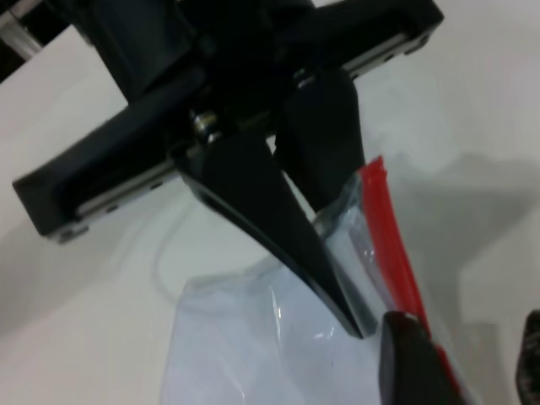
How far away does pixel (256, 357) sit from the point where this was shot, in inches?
10.4 in
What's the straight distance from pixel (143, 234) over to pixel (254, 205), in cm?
23.4 cm
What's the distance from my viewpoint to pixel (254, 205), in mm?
139 mm
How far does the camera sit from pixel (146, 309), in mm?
321 mm
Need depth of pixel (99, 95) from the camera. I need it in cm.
48.8 cm
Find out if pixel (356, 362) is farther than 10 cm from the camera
Yes
